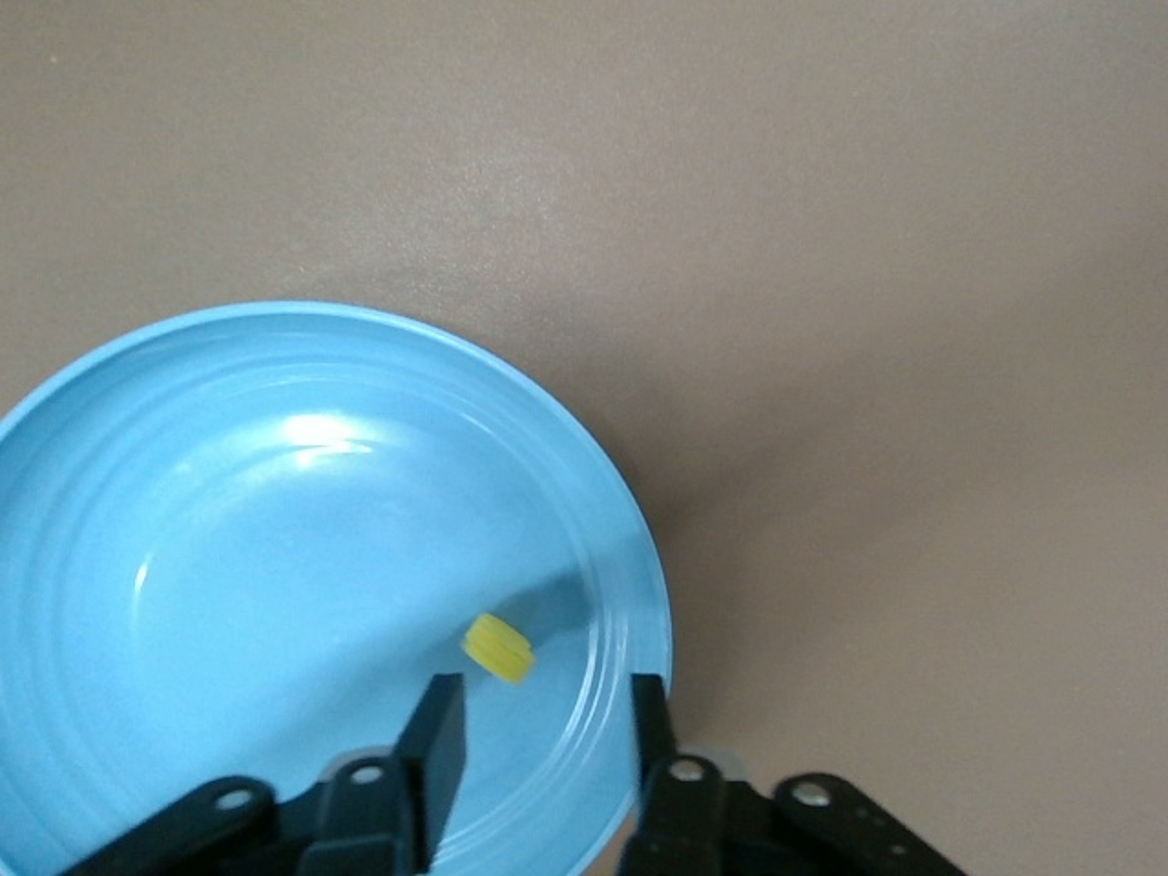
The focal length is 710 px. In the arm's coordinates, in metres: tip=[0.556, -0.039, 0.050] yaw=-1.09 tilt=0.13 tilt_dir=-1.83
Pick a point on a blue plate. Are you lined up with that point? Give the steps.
Blue plate: pixel (621, 513)
Going straight down, the gripper lands at: (539, 624)
Offset right in the image ≈ 0.024 m
Offset up in the image ≈ 0.036 m
Image right, in the arm's axes = (cos(yaw), sin(yaw)) = (cos(-1.09), sin(-1.09)) = (0.462, -0.887)
Image up, in the arm's axes = (-sin(yaw), cos(yaw)) = (0.887, 0.462)
Move = offset right × image right + offset up × image up = 0.024 × (0.462, -0.887) + 0.036 × (0.887, 0.462) = (0.043, -0.005) m
Target = tip + move = (0.556, -0.039) + (0.043, -0.005) = (0.599, -0.044) m
Distance to move = √(0.043² + (-0.005)²) = 0.043 m
Lined up (within 0.02 m)? 0.043 ≥ 0.02, so no
